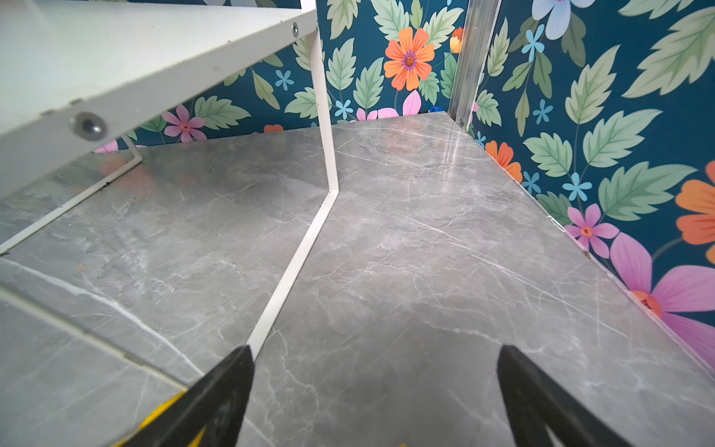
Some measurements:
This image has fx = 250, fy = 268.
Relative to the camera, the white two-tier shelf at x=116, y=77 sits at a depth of 0.079 m.
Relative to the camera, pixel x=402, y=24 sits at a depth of 0.384 m.
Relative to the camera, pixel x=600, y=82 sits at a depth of 0.261 m.
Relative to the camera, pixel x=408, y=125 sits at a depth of 0.410 m.
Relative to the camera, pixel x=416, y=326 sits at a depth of 0.190 m.
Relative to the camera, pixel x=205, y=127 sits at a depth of 0.406 m.
